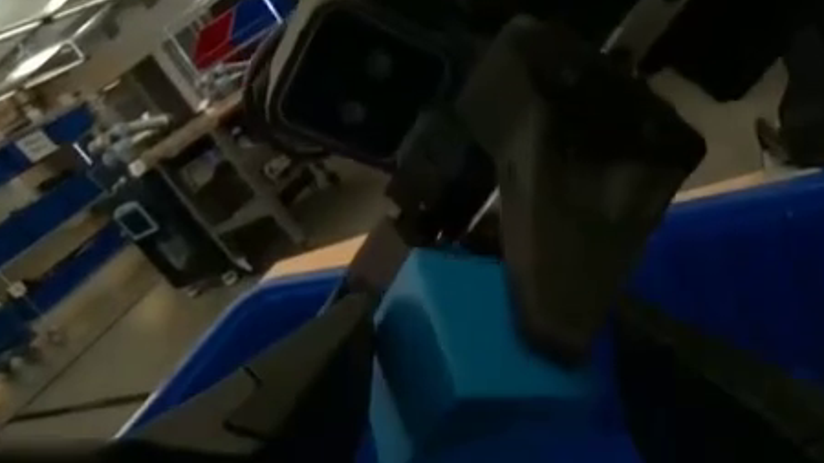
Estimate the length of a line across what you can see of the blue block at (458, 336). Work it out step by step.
True size ~ 3.2 cm
Edge pixels: (429, 252), (490, 430)
Apparent size = sqrt((490 - 429)**2 + (430 - 252)**2) = 188 px
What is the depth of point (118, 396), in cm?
334.7
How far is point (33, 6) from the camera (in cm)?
525.0
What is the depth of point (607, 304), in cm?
10.4
